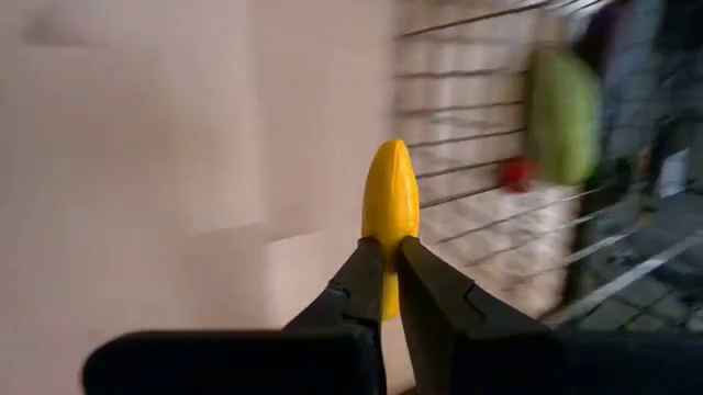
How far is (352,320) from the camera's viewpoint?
6.2 cm

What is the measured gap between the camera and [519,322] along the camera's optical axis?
60 millimetres

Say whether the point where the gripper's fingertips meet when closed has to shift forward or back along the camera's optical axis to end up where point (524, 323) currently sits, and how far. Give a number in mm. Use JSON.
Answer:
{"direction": "back", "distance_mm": 49}

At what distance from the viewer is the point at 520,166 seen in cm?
32.4

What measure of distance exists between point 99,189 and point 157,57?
0.071 metres

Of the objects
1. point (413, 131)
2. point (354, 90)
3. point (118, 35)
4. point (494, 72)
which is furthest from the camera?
point (494, 72)

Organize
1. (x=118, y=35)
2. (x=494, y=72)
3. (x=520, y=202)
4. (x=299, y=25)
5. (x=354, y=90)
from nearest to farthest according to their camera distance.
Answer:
(x=118, y=35) → (x=299, y=25) → (x=354, y=90) → (x=494, y=72) → (x=520, y=202)

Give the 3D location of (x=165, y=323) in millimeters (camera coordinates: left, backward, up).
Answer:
(109, -208, -74)

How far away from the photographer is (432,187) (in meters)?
0.292

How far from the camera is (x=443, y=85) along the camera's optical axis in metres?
0.274

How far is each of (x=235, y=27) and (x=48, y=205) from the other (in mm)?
126

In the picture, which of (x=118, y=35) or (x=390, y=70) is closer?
(x=118, y=35)

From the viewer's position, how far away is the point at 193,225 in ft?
0.666

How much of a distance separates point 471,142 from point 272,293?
0.660 feet

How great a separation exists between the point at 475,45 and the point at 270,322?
0.258 metres

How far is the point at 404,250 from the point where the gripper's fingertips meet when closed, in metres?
0.015

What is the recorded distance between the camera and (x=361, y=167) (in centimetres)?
25.3

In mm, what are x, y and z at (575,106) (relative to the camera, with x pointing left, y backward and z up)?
(-187, -297, 75)

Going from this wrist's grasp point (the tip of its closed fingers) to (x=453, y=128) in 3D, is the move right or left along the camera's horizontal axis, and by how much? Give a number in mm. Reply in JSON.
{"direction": "right", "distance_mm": 72}

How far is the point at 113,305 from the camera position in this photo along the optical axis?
0.626ft

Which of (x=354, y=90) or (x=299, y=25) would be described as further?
(x=354, y=90)

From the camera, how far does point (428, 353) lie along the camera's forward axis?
0.074 m

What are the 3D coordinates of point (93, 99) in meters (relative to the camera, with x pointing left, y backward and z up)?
(0.120, -0.166, 0.046)

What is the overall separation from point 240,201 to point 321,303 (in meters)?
0.158

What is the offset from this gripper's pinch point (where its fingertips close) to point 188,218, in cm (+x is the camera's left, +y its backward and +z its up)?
(10.2, -9.1, 0.6)

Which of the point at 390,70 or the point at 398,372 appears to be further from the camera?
the point at 398,372

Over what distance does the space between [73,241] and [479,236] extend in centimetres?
30.5
